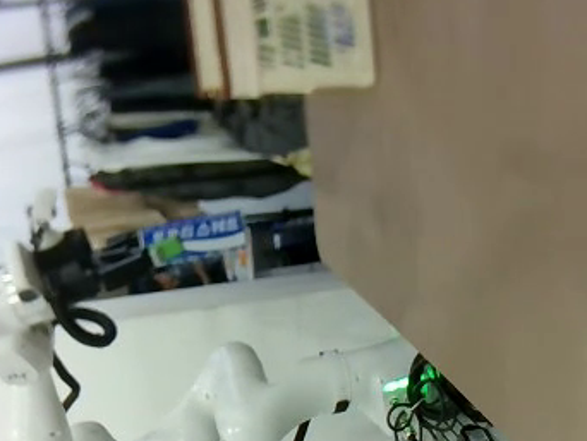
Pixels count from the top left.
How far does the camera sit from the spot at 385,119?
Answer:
From the look of it, the spot at 385,119 is 798 mm from the camera.
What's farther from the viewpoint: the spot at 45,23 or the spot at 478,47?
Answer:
Of the spot at 45,23 and the spot at 478,47, the more distant from the viewpoint is the spot at 45,23.
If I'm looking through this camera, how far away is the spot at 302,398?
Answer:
From the look of it, the spot at 302,398 is 1021 mm from the camera.
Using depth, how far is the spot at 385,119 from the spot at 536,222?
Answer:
The distance from the spot at 385,119 to the spot at 536,222 is 343 mm.
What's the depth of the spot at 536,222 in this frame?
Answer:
The estimated depth of the spot at 536,222 from the camera is 490 mm.
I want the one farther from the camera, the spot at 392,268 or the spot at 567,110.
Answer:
Of the spot at 392,268 and the spot at 567,110, the one sitting further away is the spot at 392,268.
